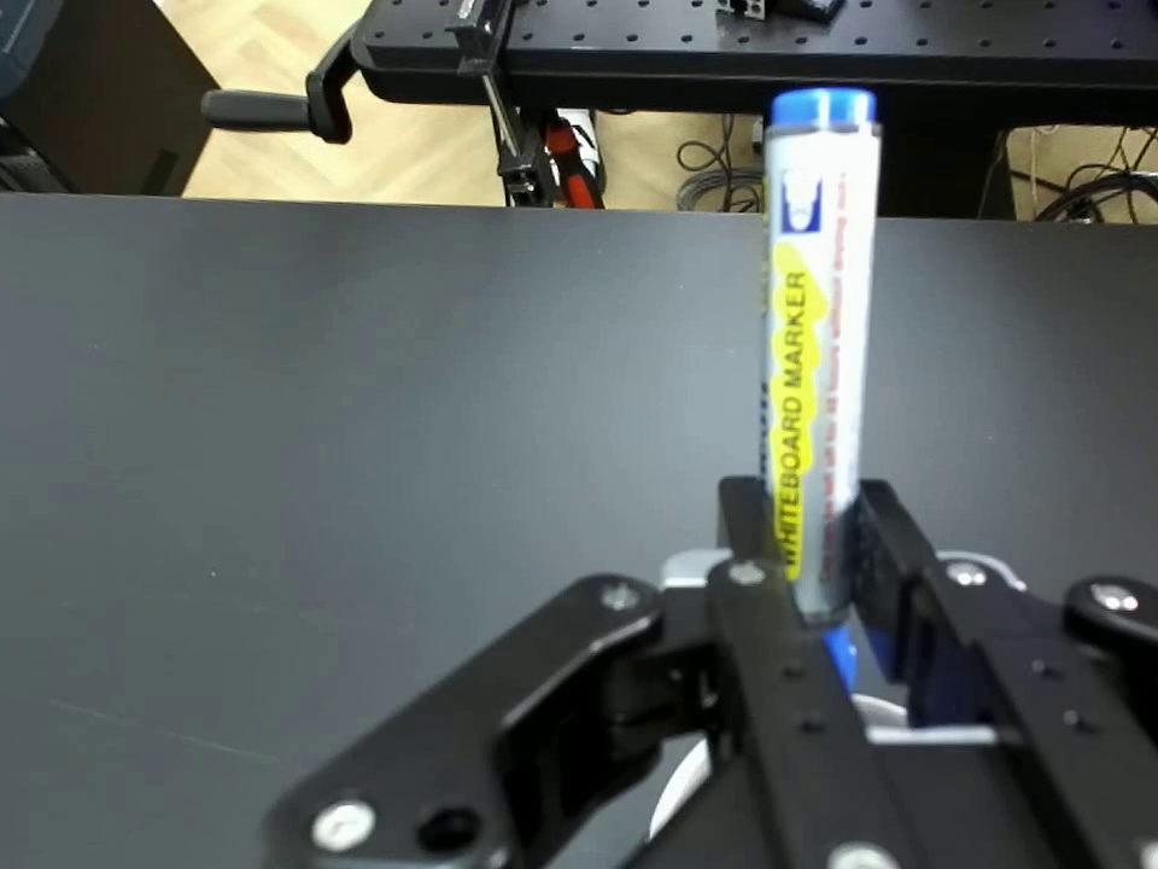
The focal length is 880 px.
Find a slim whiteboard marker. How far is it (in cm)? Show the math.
Location: (819, 361)
Opposite edges: (766, 351), (866, 357)
Apparent size = sqrt((866 - 766)^2 + (357 - 351)^2) = 100 px
Real size ≈ 1.7 cm
Depth = focal length * real size / apparent size = 880 * 1.7 / 100 = 15.0 cm
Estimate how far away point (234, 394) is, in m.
0.46
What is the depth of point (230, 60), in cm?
184.4
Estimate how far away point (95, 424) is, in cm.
45.9
